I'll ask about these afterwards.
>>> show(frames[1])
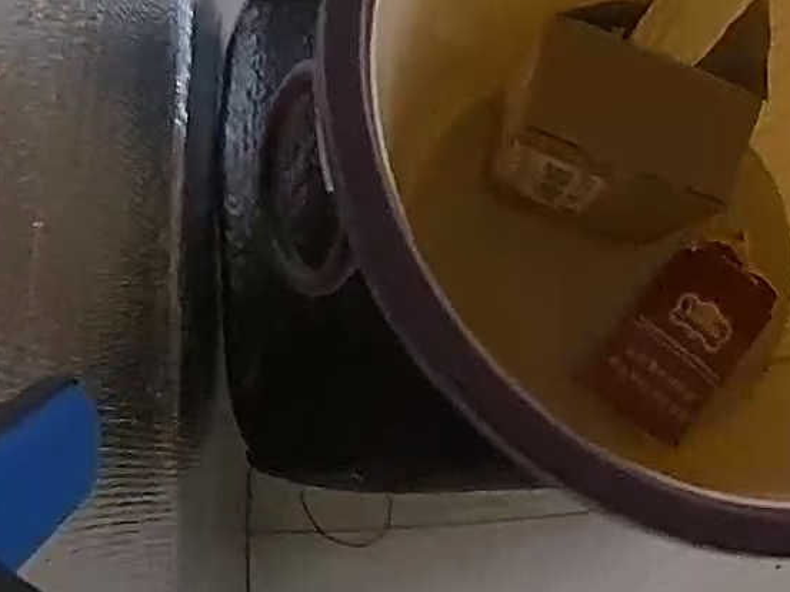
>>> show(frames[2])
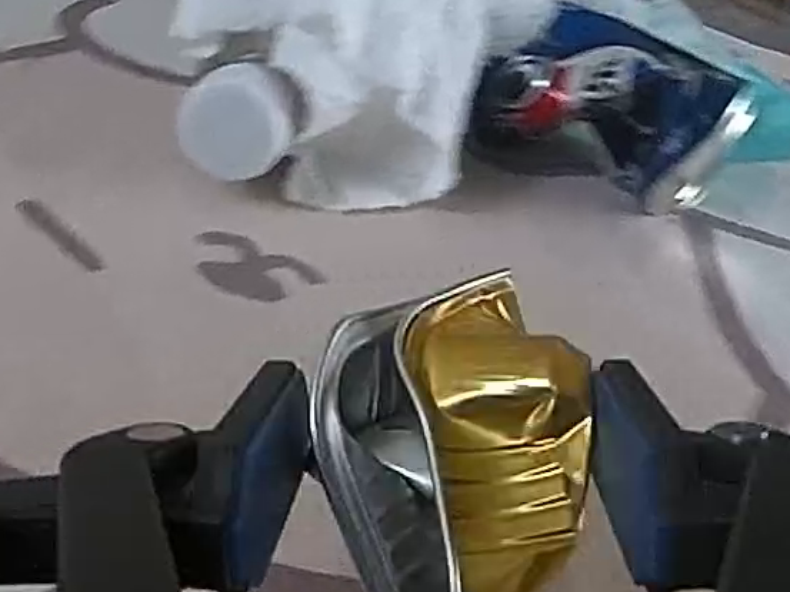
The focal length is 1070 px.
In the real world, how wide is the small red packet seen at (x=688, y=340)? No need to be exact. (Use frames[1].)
Around 5 cm, I'd say.
